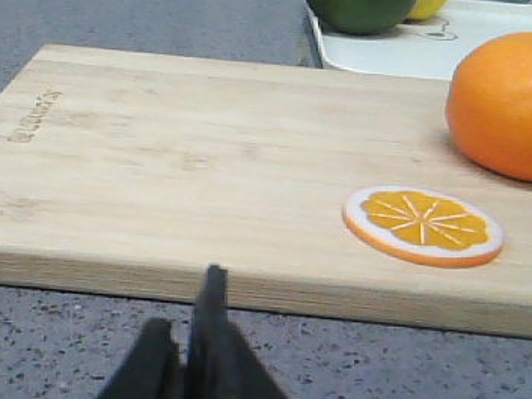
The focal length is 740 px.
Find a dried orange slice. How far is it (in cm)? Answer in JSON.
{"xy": [418, 225], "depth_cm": 27.5}
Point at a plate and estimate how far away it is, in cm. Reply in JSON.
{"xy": [425, 50], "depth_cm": 57.1}
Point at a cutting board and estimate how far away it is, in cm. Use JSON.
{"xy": [116, 172], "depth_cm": 30.5}
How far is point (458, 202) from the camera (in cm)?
29.7
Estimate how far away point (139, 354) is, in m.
0.109
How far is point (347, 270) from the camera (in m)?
0.253
